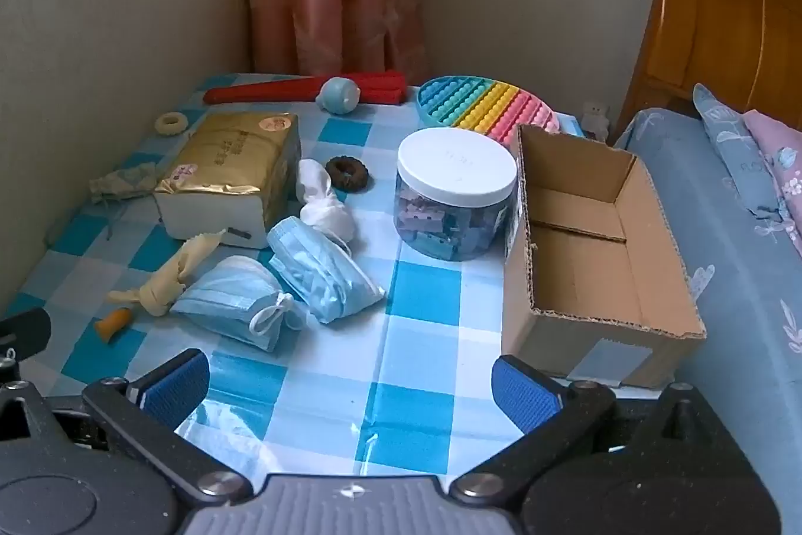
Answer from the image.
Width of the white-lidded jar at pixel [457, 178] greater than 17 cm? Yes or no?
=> No
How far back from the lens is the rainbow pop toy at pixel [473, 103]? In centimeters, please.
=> Maybe 53.8 cm.
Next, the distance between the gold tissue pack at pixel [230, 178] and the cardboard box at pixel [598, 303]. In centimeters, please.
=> They're about 30.8 cm apart.
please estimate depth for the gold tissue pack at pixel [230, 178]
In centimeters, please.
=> Close to 32.5 cm.
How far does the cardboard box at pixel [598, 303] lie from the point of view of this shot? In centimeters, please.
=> That's 31.6 cm.
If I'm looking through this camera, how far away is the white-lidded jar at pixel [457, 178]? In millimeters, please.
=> 317 mm.
